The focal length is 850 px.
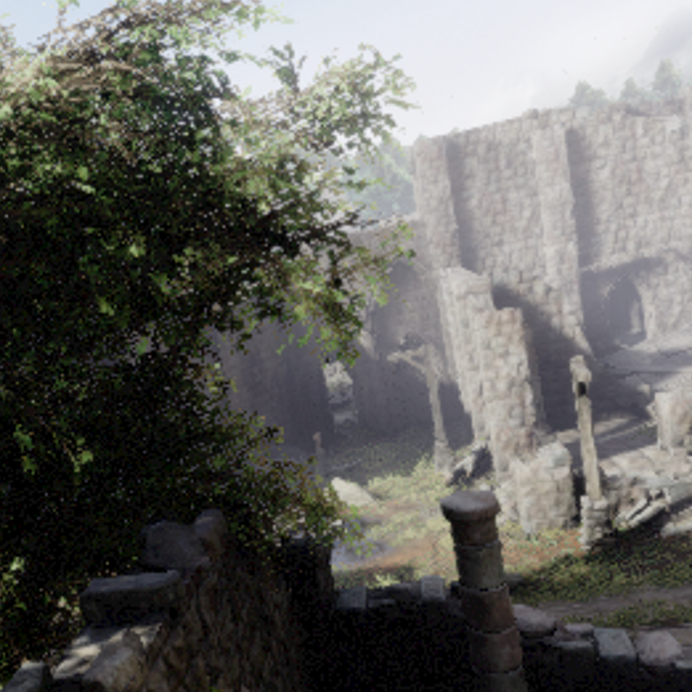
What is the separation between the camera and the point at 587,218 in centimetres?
4291

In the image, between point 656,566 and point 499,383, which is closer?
point 656,566

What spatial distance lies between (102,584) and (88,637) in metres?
0.58

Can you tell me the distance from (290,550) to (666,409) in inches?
760

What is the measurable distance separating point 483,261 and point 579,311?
4.86 metres

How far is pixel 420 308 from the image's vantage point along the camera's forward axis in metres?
43.5

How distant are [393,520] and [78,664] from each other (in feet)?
71.4

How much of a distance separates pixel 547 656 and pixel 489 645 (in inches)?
130

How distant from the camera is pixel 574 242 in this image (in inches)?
1682

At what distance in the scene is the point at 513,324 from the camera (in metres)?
28.0

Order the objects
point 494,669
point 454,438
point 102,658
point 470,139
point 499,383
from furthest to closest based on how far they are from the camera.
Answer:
point 470,139 > point 454,438 > point 499,383 > point 494,669 > point 102,658

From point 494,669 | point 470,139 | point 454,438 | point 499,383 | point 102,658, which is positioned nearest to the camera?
point 102,658

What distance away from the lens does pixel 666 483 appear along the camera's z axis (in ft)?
79.4

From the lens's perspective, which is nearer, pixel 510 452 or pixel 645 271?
pixel 510 452

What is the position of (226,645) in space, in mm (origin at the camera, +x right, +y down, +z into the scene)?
(-1121, 2820, 7667)

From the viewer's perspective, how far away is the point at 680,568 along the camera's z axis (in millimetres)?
20666

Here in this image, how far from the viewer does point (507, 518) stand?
25.5m

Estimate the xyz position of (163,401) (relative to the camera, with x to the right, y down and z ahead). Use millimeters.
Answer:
(-1938, 595, 8703)

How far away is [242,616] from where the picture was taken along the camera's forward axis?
8.43 meters

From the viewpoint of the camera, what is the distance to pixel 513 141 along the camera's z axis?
139ft

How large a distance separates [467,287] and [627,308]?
22.5 metres

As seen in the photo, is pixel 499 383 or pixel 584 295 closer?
pixel 499 383

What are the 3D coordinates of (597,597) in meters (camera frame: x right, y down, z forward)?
(5.27, 5.58, 19.60)
